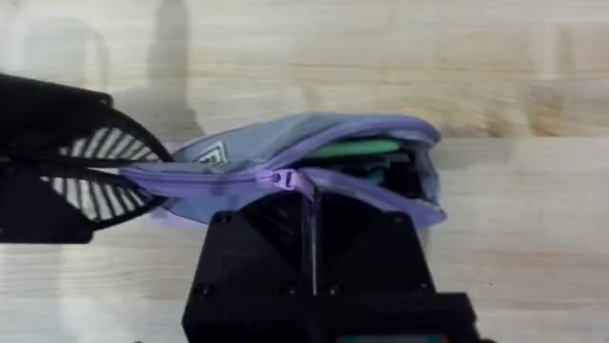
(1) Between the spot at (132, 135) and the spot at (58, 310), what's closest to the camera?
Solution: the spot at (132, 135)
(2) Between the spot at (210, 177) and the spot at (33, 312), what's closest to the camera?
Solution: the spot at (210, 177)
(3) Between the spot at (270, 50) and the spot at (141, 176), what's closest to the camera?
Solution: the spot at (141, 176)
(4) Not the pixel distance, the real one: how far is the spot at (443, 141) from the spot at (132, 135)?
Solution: 23.0 centimeters
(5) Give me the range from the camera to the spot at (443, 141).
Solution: 28.5 centimeters
